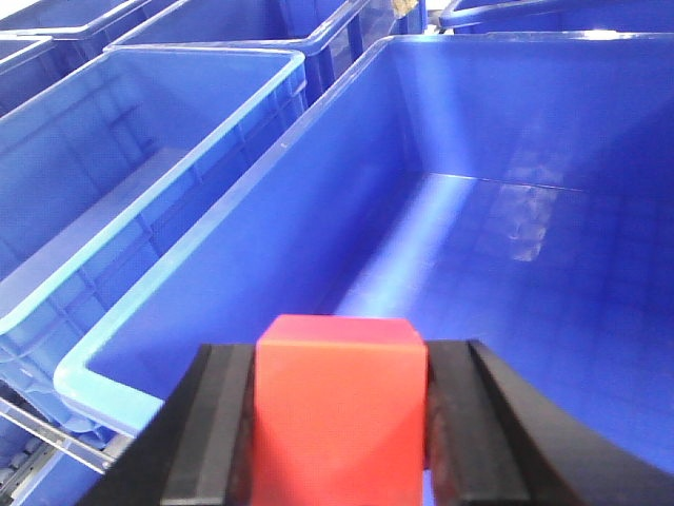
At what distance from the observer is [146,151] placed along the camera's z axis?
0.792 m

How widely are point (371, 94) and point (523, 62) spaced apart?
0.499 ft

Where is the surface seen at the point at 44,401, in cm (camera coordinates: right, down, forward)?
(-23.0, 13.1, 41.3)

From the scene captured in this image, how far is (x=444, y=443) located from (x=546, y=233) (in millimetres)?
478

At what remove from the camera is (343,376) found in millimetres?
102

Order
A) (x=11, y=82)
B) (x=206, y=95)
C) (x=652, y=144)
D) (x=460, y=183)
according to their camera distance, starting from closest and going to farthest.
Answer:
(x=652, y=144), (x=460, y=183), (x=206, y=95), (x=11, y=82)

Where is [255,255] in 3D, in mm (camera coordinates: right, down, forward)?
(-66, 17, 420)

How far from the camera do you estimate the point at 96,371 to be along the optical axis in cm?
30.7

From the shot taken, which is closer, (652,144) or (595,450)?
(595,450)

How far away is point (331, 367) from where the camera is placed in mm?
102

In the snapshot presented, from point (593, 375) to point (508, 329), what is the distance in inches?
2.90

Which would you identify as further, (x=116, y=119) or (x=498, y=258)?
(x=116, y=119)

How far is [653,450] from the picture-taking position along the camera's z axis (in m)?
0.357

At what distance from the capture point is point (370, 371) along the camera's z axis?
0.102 m

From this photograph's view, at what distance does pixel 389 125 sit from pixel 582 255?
0.246 metres

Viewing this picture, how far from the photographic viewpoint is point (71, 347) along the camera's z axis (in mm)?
396

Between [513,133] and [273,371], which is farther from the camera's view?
[513,133]

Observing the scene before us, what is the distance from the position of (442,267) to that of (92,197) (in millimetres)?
498

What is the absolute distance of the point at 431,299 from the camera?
0.494 m

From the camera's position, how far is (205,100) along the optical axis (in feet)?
2.310

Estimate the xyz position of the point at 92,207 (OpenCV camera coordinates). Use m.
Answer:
(-0.339, -0.038, 0.727)

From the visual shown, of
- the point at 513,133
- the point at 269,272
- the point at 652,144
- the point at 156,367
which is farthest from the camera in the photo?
the point at 513,133

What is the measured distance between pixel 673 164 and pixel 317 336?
20.81 inches
